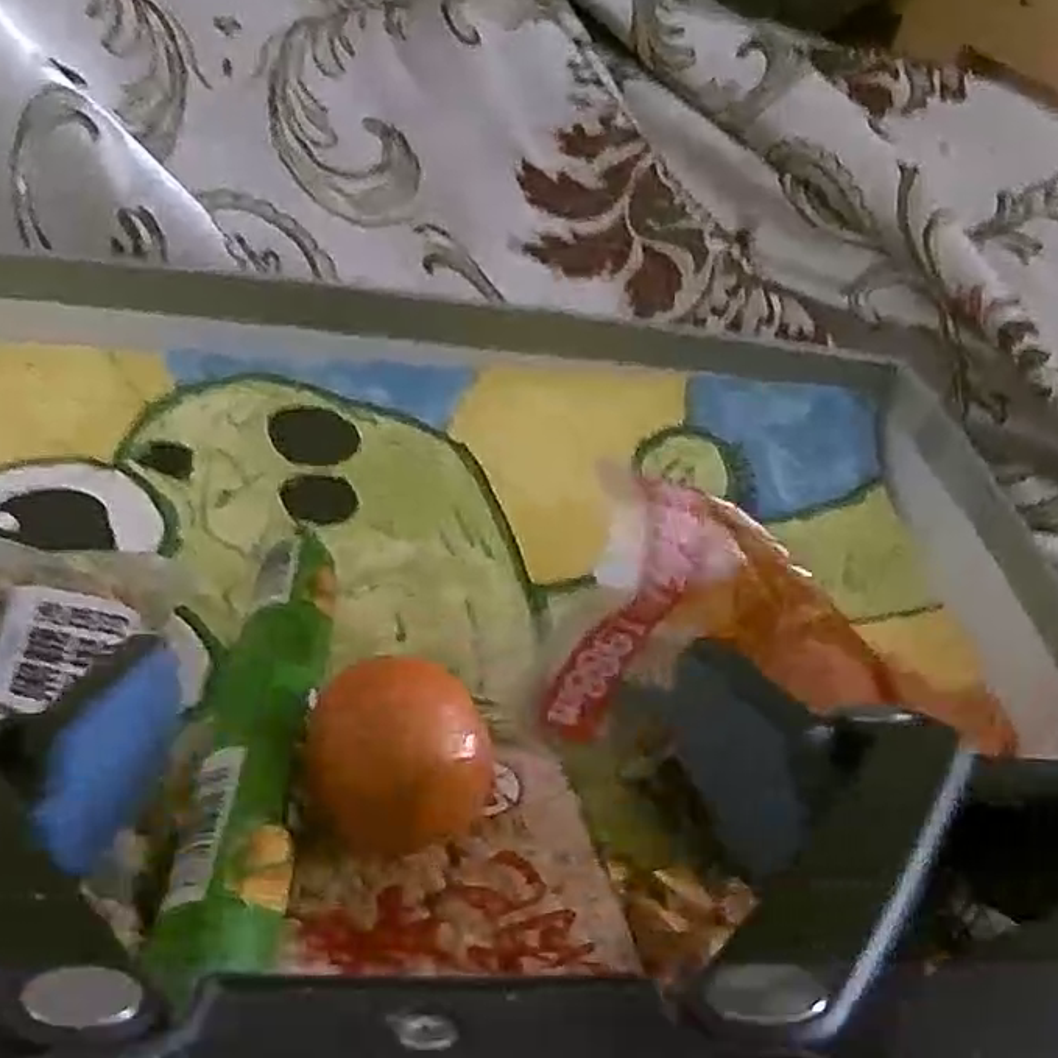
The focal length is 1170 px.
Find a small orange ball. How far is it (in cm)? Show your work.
Pixel: (399, 744)
Edges: (306, 784), (483, 724)
Size in the image = √((483 - 306)² + (784 - 724)²) = 187 px
Physical size ≈ 3.2 cm
Distance = focal length × physical size / size in the image = 1170 × 3.2 / 187 = 20.0 cm
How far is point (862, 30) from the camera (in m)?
0.578
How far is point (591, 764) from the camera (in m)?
0.224
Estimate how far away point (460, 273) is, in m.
0.422
